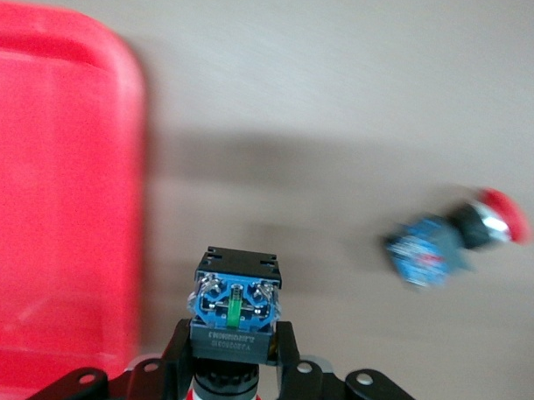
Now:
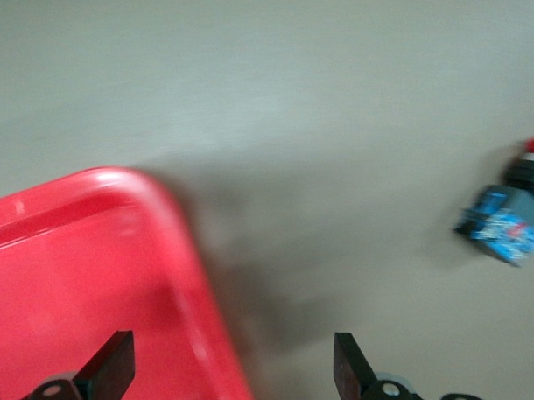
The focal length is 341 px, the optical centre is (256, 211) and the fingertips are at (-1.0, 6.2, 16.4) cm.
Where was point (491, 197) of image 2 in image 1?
[426, 224]
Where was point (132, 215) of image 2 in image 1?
[105, 84]
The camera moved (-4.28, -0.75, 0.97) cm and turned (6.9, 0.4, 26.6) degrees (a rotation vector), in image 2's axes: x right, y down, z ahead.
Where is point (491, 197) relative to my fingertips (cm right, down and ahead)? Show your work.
Match in image 1: (426, 224)
Lens distortion: small
With the camera's turn undone = (426, 224) rotated by (-6.9, -0.4, -26.6) degrees = (420, 187)
Shift in x = 420 − 491 = -71 px
Pixels from centre = 420 − 256 = 164 px
Depth = (focal length × move right − pixels from centre × move ahead) / shift = (341 × (-4.28) − 164 × 0.97) / (-71) = (-1459.48 − 159.08) / (-71) = -1618.56 / (-71) = 22.8 cm
Right of the camera ≈ 16.0 cm
Down from the camera ≈ -0.9 cm
From the fingertips = (right, down, depth) − fingertips = (16.0, -0.9, 22.8) − (-1.0, 6.2, 16.4) = (17.0, -7.1, 6.4) cm
If I closed now, would that point be between the fingertips? no
